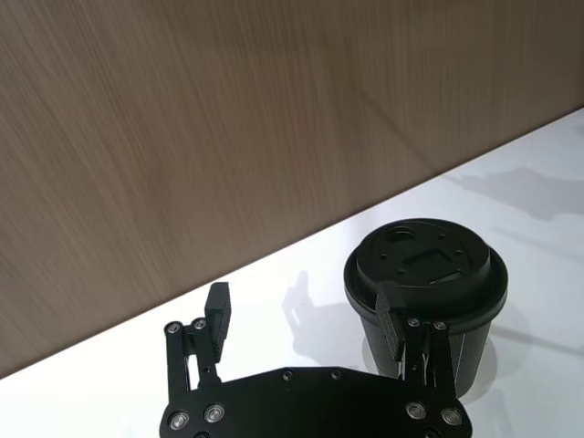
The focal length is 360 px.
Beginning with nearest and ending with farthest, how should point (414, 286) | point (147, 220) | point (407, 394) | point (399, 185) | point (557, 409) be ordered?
point (407, 394) < point (414, 286) < point (557, 409) < point (147, 220) < point (399, 185)

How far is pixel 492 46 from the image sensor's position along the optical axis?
453mm

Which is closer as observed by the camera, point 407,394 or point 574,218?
point 407,394

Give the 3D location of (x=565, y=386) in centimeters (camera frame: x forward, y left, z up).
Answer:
(22.4, -17.3, -10.5)

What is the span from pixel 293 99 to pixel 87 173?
204 mm

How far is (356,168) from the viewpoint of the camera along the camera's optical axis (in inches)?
17.05

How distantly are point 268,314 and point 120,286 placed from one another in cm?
15.2

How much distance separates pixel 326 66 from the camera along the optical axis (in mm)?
366

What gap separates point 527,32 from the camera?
472 mm

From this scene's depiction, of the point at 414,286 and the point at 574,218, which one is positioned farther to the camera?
the point at 574,218

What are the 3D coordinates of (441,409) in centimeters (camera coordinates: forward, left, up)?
(11.3, -4.8, -6.0)

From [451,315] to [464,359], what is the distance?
0.04 m

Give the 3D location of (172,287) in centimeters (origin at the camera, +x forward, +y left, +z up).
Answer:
(38.4, 12.8, -7.2)

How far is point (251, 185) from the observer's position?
379 mm

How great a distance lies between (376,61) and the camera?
0.39 meters

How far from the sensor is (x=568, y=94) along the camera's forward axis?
1.865 ft

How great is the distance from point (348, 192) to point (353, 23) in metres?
0.18

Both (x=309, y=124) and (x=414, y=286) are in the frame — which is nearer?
(x=414, y=286)

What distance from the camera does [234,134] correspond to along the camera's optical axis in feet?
1.15

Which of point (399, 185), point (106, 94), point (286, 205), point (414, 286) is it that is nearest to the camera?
point (414, 286)

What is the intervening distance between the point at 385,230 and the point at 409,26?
28.4 centimetres

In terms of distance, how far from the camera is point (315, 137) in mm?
392

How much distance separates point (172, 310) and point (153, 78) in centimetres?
22.7
